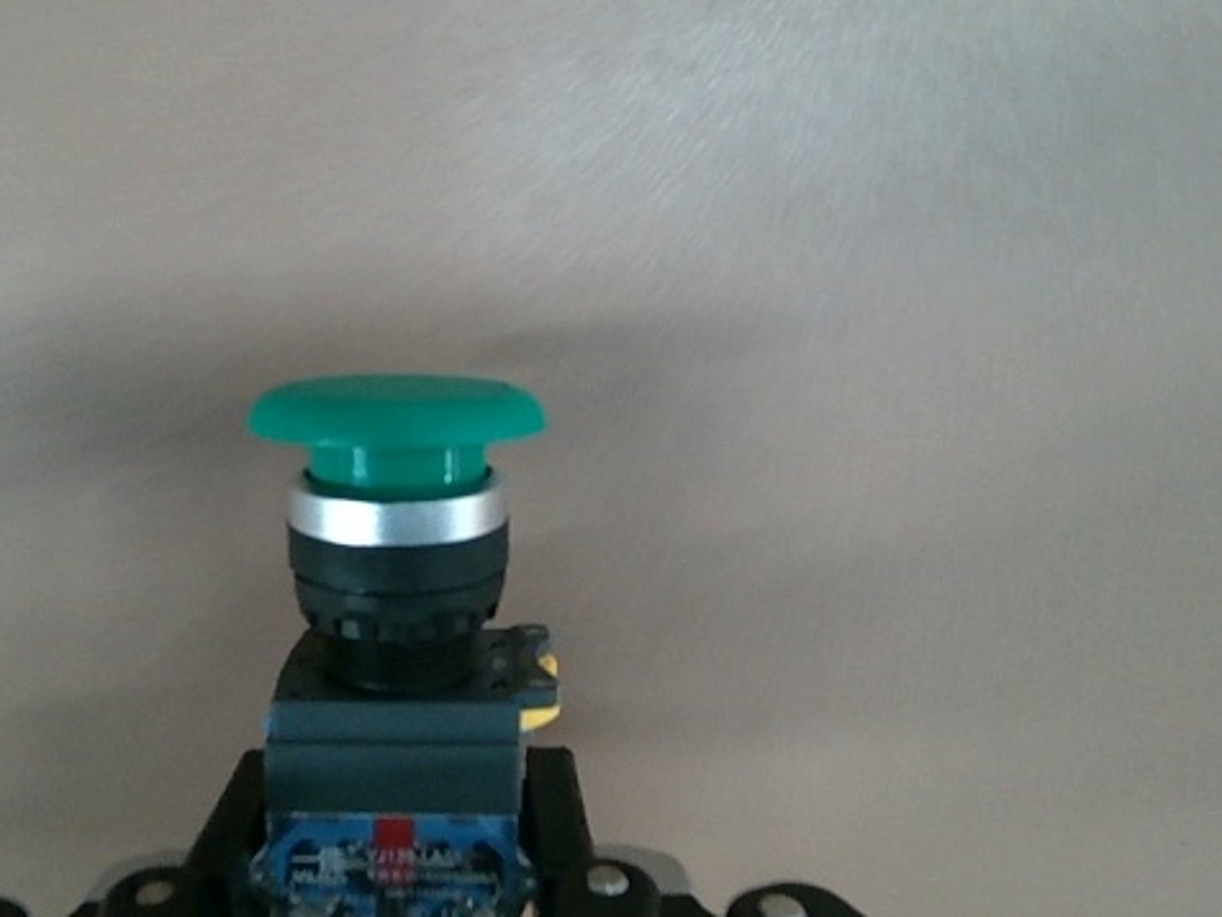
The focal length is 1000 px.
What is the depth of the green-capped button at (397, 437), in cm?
13.0
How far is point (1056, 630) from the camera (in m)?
0.176
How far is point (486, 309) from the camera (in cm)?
16.7
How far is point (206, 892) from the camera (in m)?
0.117
